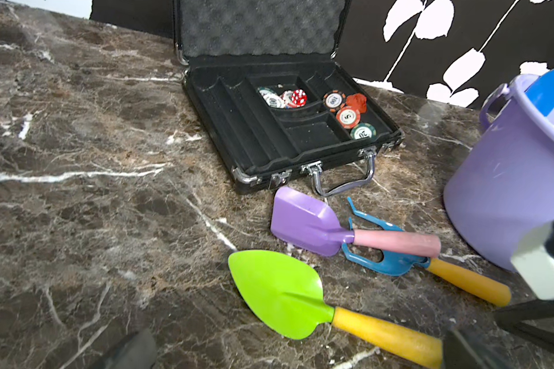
(1) Would the gripper fingertips overshoot the green blade at (279, 284) given a forward move of 20 centimetres?
Solution: yes
(2) Which horizontal direction in the frame should the gripper slide to line up with the green blade at (279, 284)?
Solution: left
(3) Picture-wise, does getting the lilac bucket at (528, 177) to the green blade at (279, 284) require moving it down or up?
Solution: down
(4) Horizontally in the photo, is the path from the lilac bucket at (528, 177) to the green blade at (279, 284) to the right or to the left?
Solution: left
(5) Is 40 centimetres forward too far, in the sense that the gripper's fingertips would go past the lilac bucket at (528, 177)?
Solution: yes
